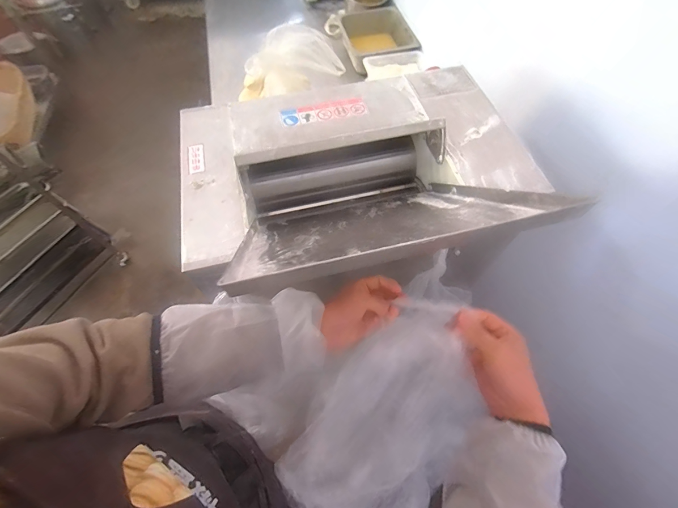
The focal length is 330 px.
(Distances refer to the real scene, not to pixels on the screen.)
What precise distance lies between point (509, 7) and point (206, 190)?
1726 millimetres

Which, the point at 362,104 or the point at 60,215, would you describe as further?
the point at 60,215

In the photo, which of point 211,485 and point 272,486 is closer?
point 211,485

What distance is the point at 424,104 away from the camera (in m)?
0.612

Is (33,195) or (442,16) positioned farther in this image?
(442,16)

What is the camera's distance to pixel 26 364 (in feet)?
0.891

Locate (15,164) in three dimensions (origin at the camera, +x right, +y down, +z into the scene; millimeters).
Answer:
(-1263, -349, 1269)

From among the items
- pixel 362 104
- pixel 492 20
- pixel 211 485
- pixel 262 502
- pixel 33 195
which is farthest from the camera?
pixel 492 20

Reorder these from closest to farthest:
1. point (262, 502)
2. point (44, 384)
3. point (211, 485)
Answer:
point (44, 384) → point (211, 485) → point (262, 502)

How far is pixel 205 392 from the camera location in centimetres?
38.9

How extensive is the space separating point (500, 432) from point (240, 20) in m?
1.955

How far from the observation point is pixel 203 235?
0.477 m

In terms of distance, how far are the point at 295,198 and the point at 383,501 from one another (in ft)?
1.791

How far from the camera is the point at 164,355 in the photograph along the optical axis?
0.362m

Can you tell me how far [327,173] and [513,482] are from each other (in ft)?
1.846

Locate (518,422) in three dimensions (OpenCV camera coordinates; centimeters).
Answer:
(20.5, 19.2, 37.2)

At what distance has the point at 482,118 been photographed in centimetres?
59.3

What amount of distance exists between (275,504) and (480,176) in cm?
60.0

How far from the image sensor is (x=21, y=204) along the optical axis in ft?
4.251

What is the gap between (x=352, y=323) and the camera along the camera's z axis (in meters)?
0.458

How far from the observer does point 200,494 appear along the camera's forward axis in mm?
352

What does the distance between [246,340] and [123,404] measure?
5.41 inches

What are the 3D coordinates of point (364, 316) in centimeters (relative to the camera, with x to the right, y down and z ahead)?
(3.6, 8.8, 46.1)
